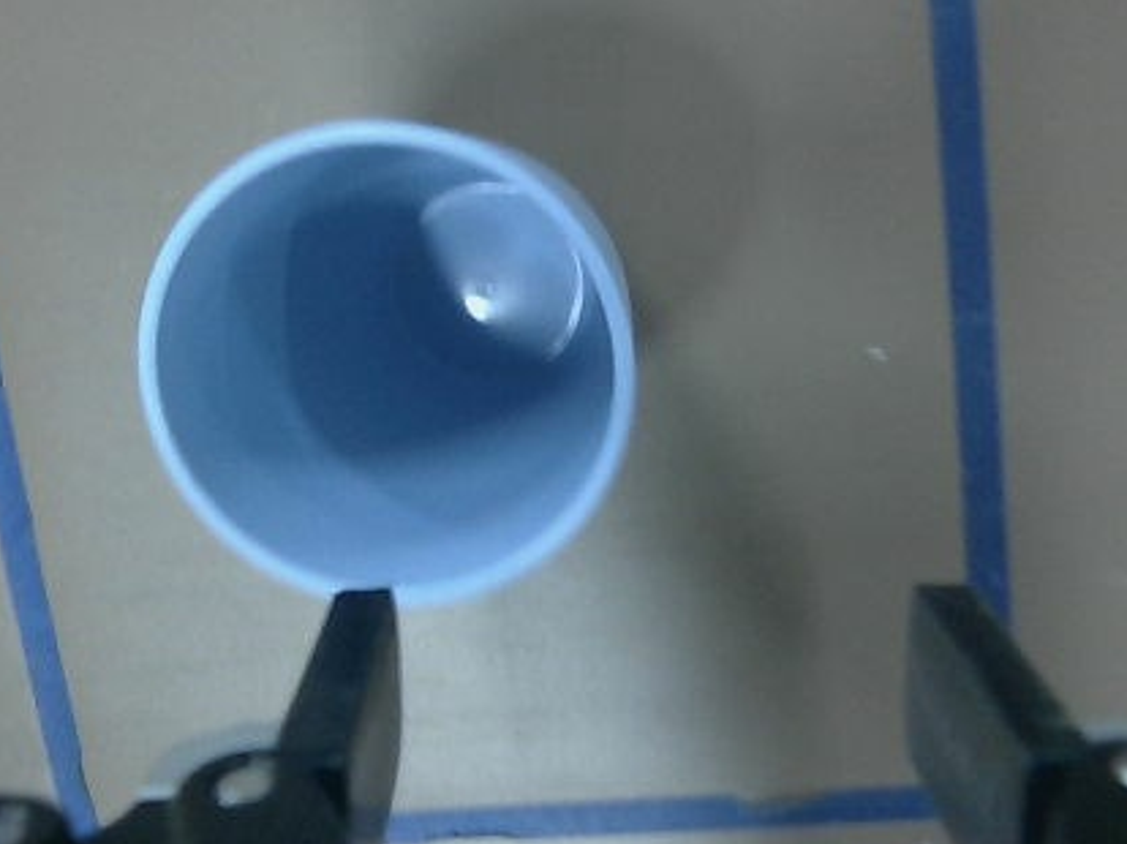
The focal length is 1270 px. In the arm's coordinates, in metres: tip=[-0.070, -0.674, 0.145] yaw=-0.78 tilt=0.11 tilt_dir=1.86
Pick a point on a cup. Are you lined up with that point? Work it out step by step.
Cup: pixel (387, 368)
Going straight down, the gripper lands at: (683, 407)
Gap right in the picture ≈ -0.066 m
Gap up in the picture ≈ 0.012 m
Picture right, in the arm's axes = (cos(yaw), sin(yaw)) = (cos(-0.78), sin(-0.78)) = (0.711, -0.703)
Picture up, in the arm's axes = (-sin(yaw), cos(yaw)) = (0.703, 0.711)
Move = gap right × picture right + gap up × picture up = -0.066 × (0.711, -0.703) + 0.012 × (0.703, 0.711) = (-0.038, 0.055) m
Target = tip + move = (-0.070, -0.674) + (-0.038, 0.055) = (-0.108, -0.619) m
Distance to move = √((-0.038)² + 0.055²) = 0.067 m
Lined up (within 0.02 m)? 0.067 ≥ 0.02, so no
